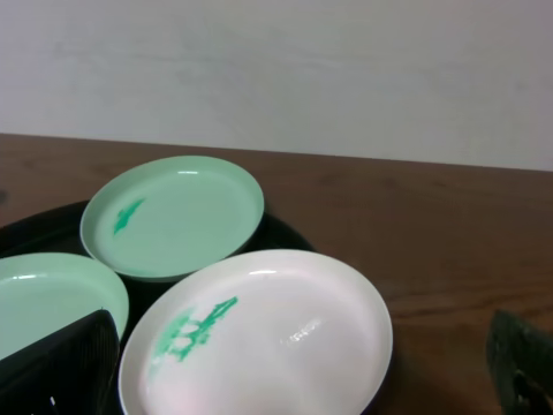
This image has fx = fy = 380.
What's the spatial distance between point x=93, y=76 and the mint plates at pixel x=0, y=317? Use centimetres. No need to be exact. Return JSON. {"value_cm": 41}
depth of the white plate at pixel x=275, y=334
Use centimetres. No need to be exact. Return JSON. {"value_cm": 28}
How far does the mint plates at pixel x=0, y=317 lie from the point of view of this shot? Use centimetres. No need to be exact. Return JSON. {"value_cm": 31}
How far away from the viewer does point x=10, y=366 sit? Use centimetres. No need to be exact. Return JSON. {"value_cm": 7}
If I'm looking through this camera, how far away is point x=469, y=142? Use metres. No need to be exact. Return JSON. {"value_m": 0.55}
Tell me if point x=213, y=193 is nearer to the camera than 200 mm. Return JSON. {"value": false}
